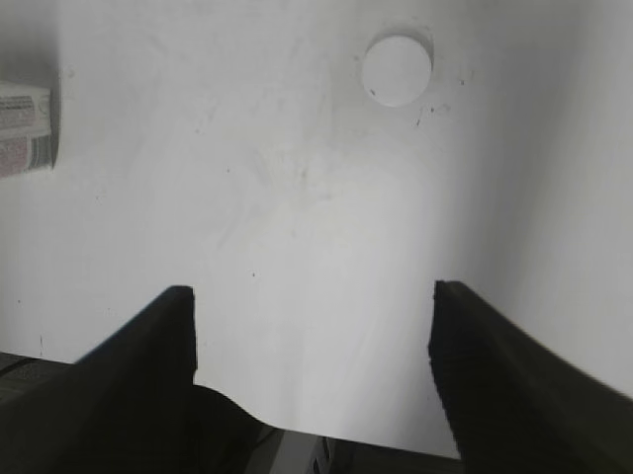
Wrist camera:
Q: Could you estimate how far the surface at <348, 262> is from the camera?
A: 0.319 metres
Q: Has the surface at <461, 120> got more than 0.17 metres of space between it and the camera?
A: yes
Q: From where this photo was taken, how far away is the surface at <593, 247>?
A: 0.290 metres
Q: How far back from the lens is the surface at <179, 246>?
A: 0.337 metres
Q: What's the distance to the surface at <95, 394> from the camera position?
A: 0.074 metres
